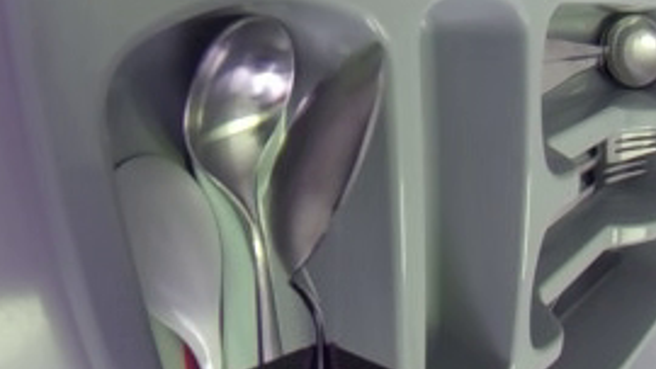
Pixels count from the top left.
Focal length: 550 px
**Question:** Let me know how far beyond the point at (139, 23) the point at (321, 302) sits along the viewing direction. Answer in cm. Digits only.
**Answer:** 5.5

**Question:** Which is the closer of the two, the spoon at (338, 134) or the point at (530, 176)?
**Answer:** spoon at (338, 134)

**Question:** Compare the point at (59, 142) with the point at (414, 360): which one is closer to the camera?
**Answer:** point at (59, 142)

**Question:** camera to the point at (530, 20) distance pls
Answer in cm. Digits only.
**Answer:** 13.7

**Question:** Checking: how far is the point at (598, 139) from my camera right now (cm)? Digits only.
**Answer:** 24.1

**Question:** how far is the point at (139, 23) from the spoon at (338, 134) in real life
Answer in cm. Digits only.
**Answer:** 4.8

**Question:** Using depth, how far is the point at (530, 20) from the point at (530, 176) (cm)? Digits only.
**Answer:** 4.4

